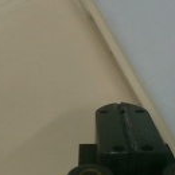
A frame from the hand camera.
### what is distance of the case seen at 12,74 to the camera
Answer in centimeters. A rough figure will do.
13 centimeters

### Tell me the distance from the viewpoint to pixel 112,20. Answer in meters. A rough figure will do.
0.14 meters

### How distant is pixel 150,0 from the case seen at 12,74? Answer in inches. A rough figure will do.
3 inches

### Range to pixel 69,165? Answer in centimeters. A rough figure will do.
11 centimeters

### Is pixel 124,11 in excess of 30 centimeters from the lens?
No

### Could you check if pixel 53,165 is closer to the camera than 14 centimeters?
Yes

